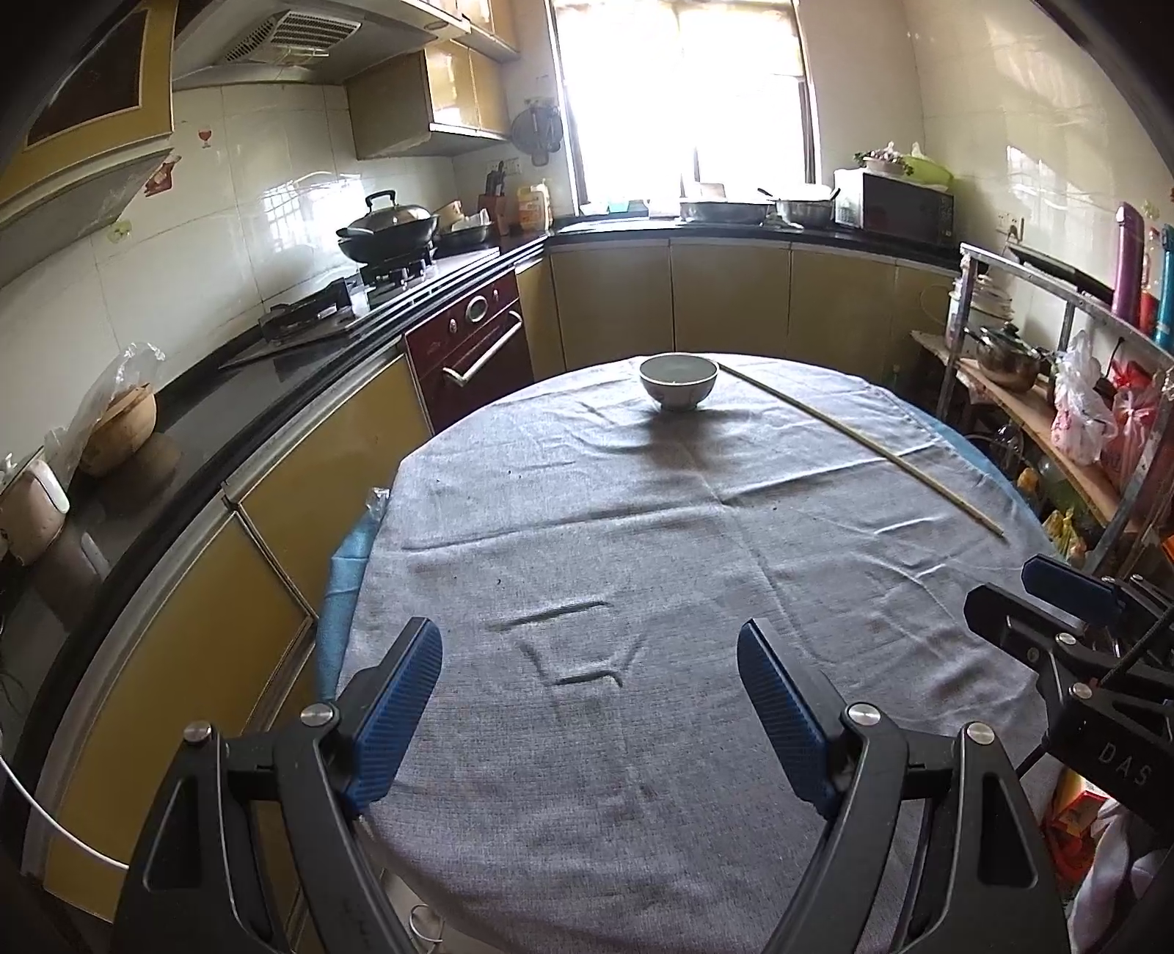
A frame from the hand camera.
### I'm about to grab the white bowl @ (674, 392). How wide is it? Use a full sentence.
Edge to edge, the white bowl @ (674, 392) spans 10 centimeters.

